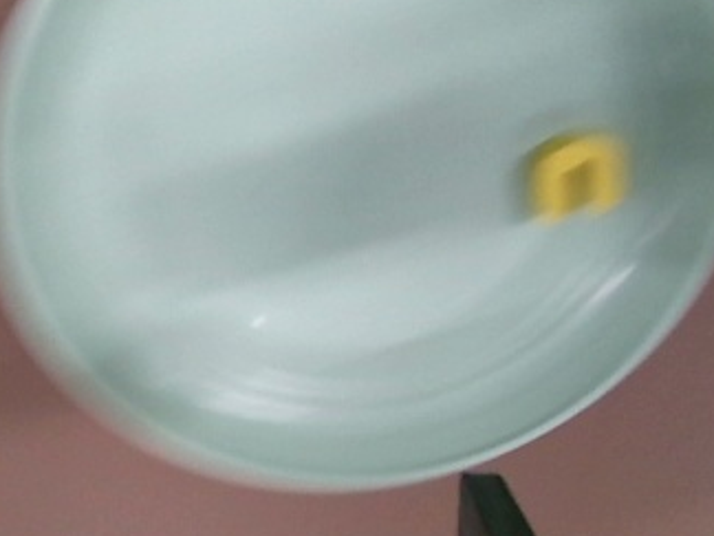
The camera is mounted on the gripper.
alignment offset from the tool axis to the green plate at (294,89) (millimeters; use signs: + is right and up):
16, 76
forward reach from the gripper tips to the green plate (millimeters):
76
